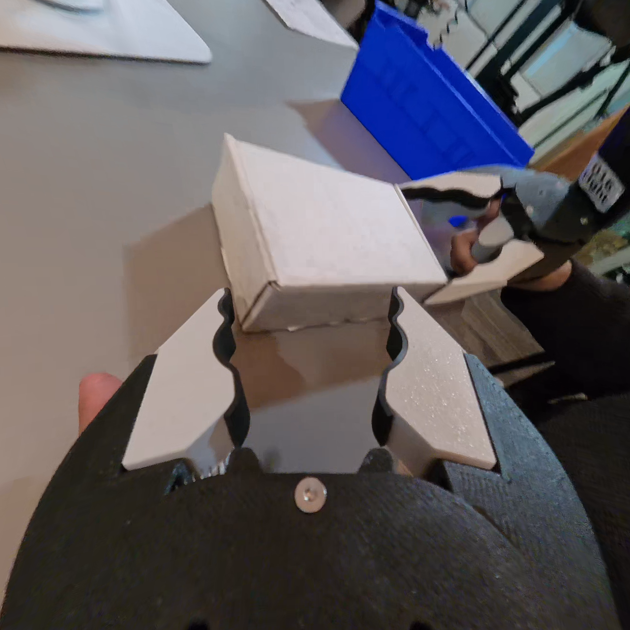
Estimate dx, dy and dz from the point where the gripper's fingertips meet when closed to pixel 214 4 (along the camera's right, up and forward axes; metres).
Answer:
(-0.127, 0.379, 0.182)

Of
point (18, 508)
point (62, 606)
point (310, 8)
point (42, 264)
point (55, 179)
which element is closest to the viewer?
point (62, 606)

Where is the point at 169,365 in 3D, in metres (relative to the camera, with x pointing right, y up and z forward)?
(-0.046, -0.016, 0.084)

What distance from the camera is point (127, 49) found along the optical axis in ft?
0.719

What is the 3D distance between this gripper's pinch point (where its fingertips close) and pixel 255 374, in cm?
6.2

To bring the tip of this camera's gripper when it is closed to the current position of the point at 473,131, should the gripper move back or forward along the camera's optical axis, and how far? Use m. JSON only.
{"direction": "forward", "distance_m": 0.173}

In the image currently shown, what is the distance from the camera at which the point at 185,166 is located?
0.201m

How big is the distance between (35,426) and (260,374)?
96 mm

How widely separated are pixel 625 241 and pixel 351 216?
197.81 inches

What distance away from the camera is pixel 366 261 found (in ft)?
0.555

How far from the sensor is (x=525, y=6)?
3.936 meters

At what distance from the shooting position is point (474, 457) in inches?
2.38

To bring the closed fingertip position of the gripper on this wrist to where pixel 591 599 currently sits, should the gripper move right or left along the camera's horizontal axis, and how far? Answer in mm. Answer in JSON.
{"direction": "right", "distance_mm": 44}

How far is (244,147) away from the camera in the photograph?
16.2 centimetres

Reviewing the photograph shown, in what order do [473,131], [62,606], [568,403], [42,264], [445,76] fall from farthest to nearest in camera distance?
[445,76] > [473,131] > [568,403] > [42,264] > [62,606]

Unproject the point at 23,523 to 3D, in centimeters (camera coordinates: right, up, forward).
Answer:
(-10.4, -7.5, 9.5)

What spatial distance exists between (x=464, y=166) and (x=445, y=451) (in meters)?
0.409

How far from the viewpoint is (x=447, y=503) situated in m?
0.049

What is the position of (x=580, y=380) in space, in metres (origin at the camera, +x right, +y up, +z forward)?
(0.332, -0.082, 0.331)

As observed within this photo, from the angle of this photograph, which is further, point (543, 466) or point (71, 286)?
point (71, 286)

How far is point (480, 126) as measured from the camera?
319 millimetres

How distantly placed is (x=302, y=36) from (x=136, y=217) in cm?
49.3

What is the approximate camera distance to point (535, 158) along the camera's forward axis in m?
3.484

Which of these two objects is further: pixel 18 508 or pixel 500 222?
pixel 500 222

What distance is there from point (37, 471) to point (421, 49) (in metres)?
0.694

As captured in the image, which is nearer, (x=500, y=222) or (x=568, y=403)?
(x=500, y=222)

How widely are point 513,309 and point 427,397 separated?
0.369 meters
